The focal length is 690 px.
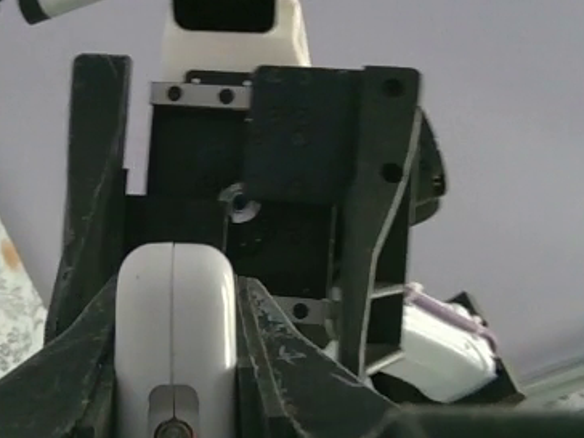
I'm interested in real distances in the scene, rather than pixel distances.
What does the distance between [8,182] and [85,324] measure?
78.1cm

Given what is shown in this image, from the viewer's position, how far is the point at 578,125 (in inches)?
33.90

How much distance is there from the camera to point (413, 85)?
0.796 ft

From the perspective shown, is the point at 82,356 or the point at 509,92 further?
the point at 509,92

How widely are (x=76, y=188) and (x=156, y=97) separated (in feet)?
0.21

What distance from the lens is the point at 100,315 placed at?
0.11m

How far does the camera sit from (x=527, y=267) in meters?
0.91

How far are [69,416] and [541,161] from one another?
86.2 centimetres

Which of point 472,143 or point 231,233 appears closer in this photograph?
point 231,233

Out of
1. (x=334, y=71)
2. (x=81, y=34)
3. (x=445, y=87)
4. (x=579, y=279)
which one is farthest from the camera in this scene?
(x=579, y=279)

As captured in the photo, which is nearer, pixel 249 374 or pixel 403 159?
pixel 249 374

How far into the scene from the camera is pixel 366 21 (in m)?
0.81

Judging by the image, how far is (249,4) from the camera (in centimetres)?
26.5

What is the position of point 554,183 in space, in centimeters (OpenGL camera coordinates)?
(31.2, 4.3, -87.8)

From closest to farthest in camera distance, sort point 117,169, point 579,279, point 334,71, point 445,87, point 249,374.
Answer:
point 249,374, point 117,169, point 334,71, point 445,87, point 579,279

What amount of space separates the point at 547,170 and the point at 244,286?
0.80 metres

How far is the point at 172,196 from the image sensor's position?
0.844ft

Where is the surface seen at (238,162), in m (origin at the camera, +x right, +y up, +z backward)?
(-0.022, 0.022, -0.268)

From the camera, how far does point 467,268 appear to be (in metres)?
0.90

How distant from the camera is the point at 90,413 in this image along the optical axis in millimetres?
76

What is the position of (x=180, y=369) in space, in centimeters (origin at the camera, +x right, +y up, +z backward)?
(-1.5, -1.9, -8.8)

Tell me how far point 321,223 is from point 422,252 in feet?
2.12

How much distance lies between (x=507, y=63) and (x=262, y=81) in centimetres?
64.7
